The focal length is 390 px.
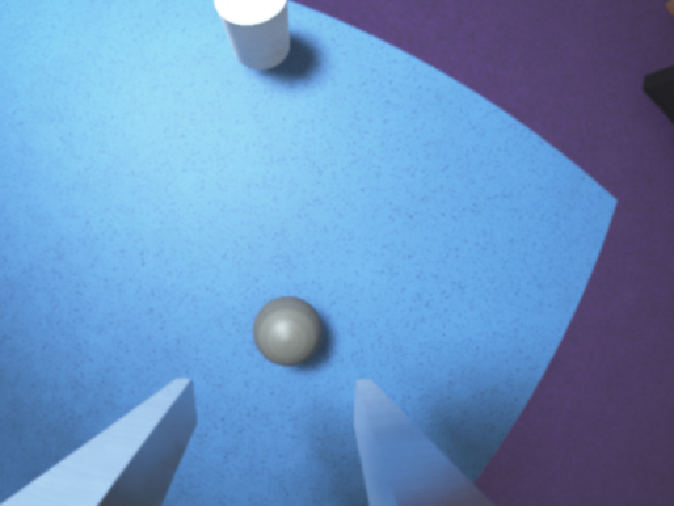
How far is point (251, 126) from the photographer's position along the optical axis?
22.3 centimetres

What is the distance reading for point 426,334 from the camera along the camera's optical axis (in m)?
0.242

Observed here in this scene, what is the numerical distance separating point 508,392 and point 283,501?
7.20 inches

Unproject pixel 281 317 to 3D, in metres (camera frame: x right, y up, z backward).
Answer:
(-0.029, -0.033, -0.197)

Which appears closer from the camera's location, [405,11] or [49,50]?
[49,50]

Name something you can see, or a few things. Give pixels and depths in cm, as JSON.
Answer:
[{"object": "ball", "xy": [287, 330], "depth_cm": 19.4}, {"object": "cylinder", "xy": [255, 17], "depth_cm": 16.0}]

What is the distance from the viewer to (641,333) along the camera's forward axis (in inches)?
46.70

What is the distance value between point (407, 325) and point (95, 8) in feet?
1.038

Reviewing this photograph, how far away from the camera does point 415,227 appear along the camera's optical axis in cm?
23.7

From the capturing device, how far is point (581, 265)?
251mm

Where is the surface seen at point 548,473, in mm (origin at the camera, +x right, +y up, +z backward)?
(846, -843, -1189)

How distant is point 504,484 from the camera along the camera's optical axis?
3.838 ft

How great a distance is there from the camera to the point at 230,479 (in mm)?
237

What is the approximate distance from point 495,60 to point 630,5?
0.901 meters

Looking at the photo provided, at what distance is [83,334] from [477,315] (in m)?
0.268

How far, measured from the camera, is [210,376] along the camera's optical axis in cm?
23.1

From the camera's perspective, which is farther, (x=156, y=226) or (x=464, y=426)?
(x=464, y=426)
